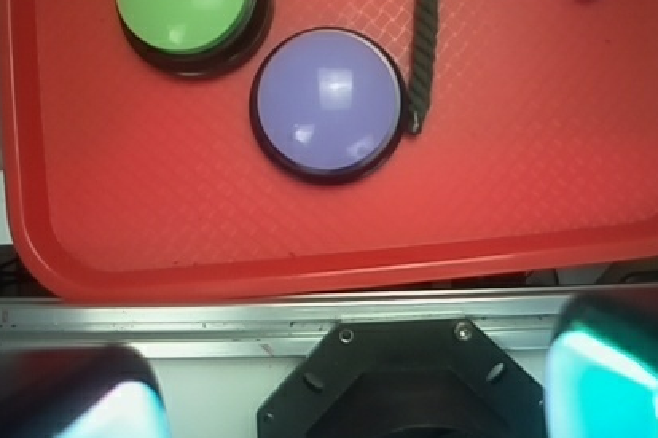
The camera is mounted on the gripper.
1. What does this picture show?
A red tray holds a green button, a purple button and a dark cord, with a metal rail and black hardware in front of it.
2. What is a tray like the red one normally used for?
Carrying food or other items
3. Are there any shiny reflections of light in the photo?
Yes, bright glare spots
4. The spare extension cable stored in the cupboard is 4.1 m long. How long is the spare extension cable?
The spare extension cable is 4.1 m long.
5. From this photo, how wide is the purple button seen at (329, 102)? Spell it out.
seventy-nine millimetres
